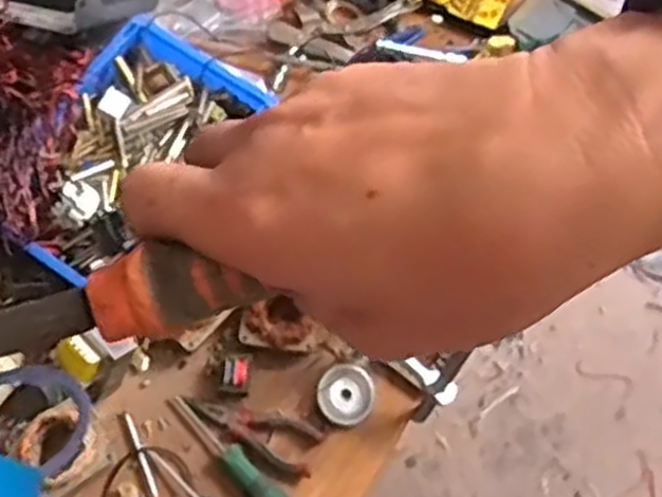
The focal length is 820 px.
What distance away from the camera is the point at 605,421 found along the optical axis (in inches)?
66.62

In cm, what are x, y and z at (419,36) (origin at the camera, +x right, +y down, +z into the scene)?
(12.2, -29.3, 111.5)

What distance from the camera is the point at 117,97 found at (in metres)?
0.941

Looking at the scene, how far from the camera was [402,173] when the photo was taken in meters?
0.180

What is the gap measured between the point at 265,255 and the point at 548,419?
1.580 metres

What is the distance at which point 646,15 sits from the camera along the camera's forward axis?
198 mm

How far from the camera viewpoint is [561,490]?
1.627 m

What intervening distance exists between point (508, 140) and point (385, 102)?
0.111 ft

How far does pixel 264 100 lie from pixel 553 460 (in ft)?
3.380

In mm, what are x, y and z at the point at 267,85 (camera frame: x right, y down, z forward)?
(-80, -204, 1007)

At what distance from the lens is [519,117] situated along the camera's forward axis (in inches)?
6.98

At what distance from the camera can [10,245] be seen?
84.7 cm

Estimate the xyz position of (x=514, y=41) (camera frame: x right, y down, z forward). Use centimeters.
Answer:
(26.0, -29.4, 114.7)

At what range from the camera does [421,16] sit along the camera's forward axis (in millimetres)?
1158

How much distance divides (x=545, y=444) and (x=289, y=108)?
62.95 inches

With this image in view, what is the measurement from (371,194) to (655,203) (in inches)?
2.32

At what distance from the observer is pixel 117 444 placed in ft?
2.785

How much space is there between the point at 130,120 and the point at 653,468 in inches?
49.06
